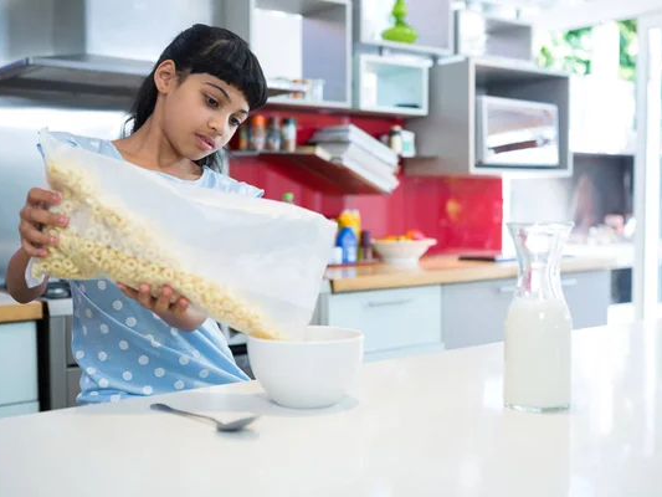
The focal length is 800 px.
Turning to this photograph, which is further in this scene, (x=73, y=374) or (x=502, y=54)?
(x=502, y=54)

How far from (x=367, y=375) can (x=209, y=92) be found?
60 cm

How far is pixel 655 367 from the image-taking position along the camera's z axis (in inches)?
49.5

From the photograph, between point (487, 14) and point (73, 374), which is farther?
point (487, 14)

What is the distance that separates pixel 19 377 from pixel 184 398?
125 centimetres

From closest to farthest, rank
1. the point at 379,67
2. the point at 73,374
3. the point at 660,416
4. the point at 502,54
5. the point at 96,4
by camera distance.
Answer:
the point at 660,416 < the point at 73,374 < the point at 96,4 < the point at 379,67 < the point at 502,54

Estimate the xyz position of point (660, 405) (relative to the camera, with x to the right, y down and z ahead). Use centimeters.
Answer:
(42, 20, 102)

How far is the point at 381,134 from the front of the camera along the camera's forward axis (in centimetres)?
366

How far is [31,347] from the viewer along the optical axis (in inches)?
83.1

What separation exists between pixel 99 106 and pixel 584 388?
2.20 m

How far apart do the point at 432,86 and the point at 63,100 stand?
64.4 inches

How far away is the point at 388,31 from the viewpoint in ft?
11.3

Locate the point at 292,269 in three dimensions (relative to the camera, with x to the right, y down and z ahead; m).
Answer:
(-0.05, 0.02, 0.95)

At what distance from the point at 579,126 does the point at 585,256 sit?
62.5 inches

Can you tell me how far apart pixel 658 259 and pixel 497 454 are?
395 cm

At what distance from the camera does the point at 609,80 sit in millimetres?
5133

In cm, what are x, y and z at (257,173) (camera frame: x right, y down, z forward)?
(-30, -31, 324)

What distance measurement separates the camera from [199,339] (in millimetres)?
1412

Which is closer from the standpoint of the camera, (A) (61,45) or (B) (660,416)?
(B) (660,416)

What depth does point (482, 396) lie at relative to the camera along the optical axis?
1.06 metres

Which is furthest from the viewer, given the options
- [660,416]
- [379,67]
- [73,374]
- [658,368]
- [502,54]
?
[502,54]

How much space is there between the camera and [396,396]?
1049 mm

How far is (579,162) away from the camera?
5511 mm
